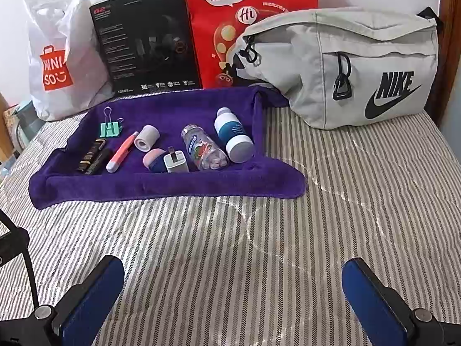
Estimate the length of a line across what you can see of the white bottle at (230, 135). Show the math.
Actual size: about 3.4 cm
Opposite edges: (220, 140), (244, 129)
Size in the image = sqrt((244 - 220)^2 + (140 - 129)^2) = 26 px
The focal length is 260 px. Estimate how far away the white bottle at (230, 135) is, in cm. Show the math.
Distance = focal length * actual size / size in the image = 260 * 3.4 / 26 = 34.0 cm
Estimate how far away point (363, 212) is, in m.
0.269
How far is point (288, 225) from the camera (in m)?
0.270
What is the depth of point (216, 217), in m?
0.287
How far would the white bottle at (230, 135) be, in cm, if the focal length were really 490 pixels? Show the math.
Distance = focal length * actual size / size in the image = 490 * 3.4 / 26 = 64.1 cm
